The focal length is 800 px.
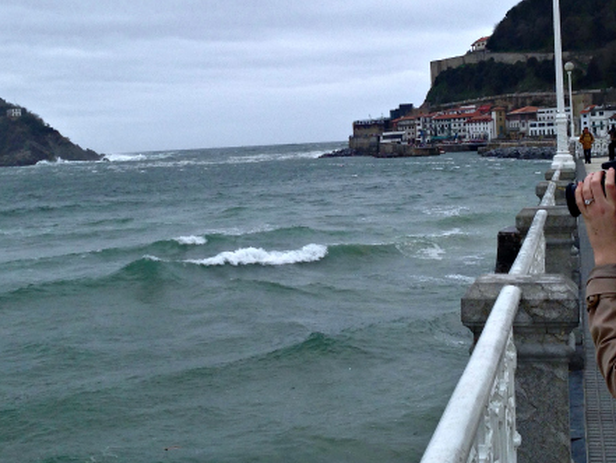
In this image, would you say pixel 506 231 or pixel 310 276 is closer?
pixel 506 231

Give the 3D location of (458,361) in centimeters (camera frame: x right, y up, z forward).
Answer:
(195, -166, 1062)

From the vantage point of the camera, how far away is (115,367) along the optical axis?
11.8 meters

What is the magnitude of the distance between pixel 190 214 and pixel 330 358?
2884cm

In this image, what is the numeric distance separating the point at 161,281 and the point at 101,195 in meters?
42.6

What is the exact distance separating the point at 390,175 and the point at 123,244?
49580 millimetres

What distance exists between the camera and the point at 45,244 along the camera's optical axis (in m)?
29.6

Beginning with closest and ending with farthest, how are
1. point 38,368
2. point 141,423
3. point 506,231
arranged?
1. point 506,231
2. point 141,423
3. point 38,368

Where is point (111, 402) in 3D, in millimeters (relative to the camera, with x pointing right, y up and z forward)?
(-2431, -2078, 10063)

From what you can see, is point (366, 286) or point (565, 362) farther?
point (366, 286)

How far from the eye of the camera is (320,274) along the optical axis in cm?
1876

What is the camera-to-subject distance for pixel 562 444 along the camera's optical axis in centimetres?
323

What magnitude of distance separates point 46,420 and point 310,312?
19.8 feet

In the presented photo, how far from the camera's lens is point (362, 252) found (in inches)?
849

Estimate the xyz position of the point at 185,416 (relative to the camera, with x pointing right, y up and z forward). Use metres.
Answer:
(-1.41, -2.08, 9.35)

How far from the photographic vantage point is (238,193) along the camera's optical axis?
5488cm

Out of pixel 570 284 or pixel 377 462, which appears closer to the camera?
pixel 570 284

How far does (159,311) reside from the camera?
621 inches

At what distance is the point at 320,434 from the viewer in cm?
849

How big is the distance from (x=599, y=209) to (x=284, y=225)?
28.9 meters

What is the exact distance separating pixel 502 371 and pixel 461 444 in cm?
80

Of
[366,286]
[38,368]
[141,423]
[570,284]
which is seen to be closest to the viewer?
[570,284]

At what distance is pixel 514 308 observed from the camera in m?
2.90
